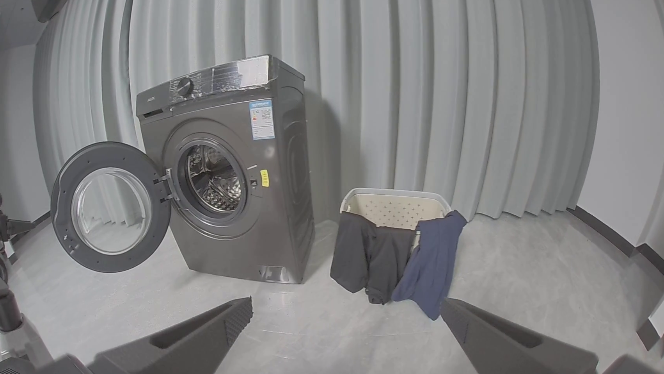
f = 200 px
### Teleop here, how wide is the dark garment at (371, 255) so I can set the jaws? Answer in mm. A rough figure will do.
Approx. 239 mm.

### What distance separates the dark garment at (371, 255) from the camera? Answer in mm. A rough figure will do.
Approx. 636 mm.

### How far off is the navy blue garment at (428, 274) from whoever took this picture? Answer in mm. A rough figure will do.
Approx. 597 mm.

